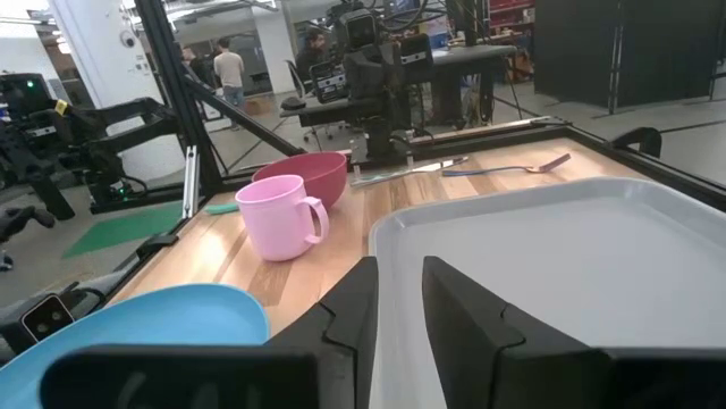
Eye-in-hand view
- Along the line the hand is pointing, how far ahead of the fingertips does the tray at 568,250 lie?
Options: 6.2cm | 12.4cm | 24.7cm
- 24.7cm
- The gripper must shift which way to line up with the tray at 568,250, left or right?
Options: left | right
- right
